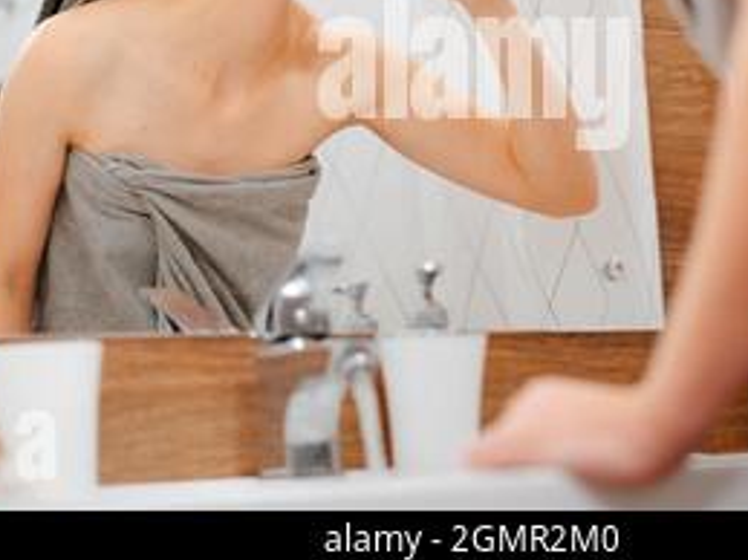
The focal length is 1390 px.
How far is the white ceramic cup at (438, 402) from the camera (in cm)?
106.7
